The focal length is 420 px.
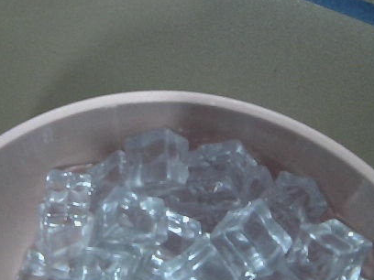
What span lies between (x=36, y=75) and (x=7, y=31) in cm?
2.9

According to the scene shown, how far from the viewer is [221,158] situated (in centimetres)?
17.9

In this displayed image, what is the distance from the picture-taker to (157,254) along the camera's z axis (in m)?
0.17

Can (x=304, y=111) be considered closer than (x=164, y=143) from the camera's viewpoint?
No

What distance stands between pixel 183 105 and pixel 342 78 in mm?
123

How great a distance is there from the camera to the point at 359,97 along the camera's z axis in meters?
0.22

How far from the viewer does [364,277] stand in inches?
6.86

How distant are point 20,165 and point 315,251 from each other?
0.12 metres

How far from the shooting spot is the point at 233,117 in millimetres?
140

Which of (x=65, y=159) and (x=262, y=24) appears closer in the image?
(x=65, y=159)

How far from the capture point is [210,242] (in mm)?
172

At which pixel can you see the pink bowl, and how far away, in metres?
(170, 102), 0.133 metres

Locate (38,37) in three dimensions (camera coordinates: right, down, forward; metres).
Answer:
(-0.081, -0.057, 0.232)

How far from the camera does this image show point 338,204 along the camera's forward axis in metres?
0.17

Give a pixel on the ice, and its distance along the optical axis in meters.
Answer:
(197, 255), 0.172 meters

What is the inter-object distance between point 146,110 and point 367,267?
11.2cm

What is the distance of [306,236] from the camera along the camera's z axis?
17.3 centimetres

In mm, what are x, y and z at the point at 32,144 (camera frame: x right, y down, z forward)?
(-53, 2, 147)

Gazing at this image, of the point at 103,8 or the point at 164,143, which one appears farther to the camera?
the point at 103,8
